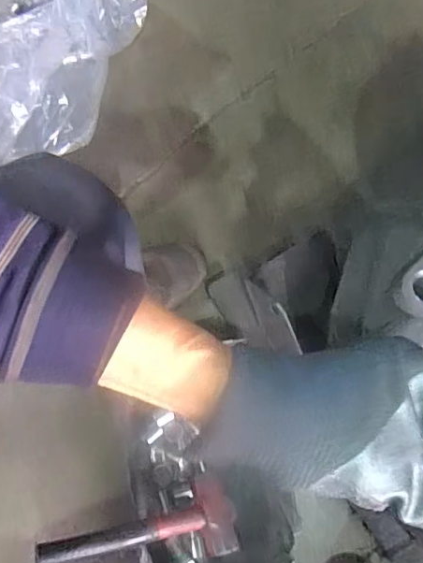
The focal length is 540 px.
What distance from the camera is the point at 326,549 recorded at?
0.706m

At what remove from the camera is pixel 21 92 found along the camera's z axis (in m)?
0.755

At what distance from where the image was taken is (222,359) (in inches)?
10.23

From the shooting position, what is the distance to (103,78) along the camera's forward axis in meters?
0.883

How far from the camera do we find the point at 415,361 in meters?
0.249

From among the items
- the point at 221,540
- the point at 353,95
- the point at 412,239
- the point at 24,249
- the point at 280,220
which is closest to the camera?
the point at 24,249

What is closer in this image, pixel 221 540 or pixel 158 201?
pixel 221 540

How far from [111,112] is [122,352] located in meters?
0.723

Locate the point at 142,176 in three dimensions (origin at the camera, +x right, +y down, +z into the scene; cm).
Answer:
(-11.5, -17.5, 88.5)

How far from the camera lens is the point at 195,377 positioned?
10.33 inches

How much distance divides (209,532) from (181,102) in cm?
65.8

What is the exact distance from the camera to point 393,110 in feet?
3.108

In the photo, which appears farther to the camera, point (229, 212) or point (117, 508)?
point (229, 212)

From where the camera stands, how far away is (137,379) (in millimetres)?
269

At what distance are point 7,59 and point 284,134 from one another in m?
0.447

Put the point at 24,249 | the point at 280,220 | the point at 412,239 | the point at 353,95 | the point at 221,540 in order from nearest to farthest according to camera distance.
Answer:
the point at 24,249, the point at 412,239, the point at 221,540, the point at 280,220, the point at 353,95

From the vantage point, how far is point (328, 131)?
948 mm

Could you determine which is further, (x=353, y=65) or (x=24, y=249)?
(x=353, y=65)

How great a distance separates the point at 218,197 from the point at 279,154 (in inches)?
5.19

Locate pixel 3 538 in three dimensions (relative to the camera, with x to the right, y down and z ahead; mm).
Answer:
(-266, 327, 675)

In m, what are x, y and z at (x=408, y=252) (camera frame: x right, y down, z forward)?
(0.181, -0.026, 0.498)

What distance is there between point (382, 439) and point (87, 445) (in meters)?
0.565

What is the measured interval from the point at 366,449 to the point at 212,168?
692mm
